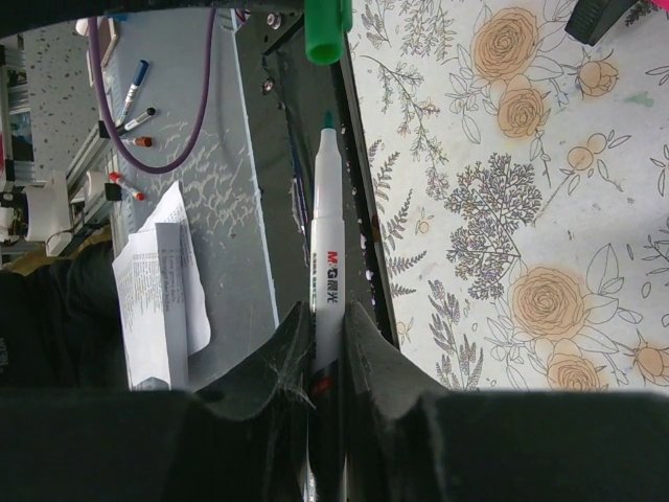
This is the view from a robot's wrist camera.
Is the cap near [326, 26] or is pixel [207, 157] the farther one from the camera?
The more distant is pixel [207, 157].
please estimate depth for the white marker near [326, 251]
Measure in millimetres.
Somewhere near 132 mm.
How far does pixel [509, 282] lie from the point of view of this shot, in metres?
Somewhere near 0.260 m.
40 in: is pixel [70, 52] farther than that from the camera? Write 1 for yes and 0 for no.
1
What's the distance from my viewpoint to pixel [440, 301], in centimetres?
That's 29.4 cm.
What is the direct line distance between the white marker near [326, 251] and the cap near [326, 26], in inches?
Roughly 2.5 in in a straight line.
